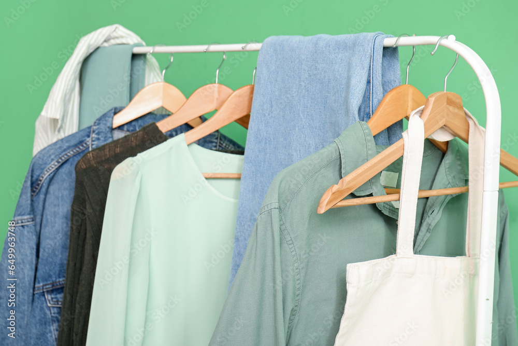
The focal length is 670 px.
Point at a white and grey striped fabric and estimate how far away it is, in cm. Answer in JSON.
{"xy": [69, 85], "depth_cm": 157.4}
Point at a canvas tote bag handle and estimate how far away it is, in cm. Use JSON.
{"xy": [414, 178], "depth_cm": 108.8}
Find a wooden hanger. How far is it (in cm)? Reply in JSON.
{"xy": [400, 104], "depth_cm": 119.9}
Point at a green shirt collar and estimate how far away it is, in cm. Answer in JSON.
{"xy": [444, 177], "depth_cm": 126.0}
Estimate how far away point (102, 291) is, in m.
1.24
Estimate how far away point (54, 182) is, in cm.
142.2
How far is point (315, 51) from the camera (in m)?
1.27
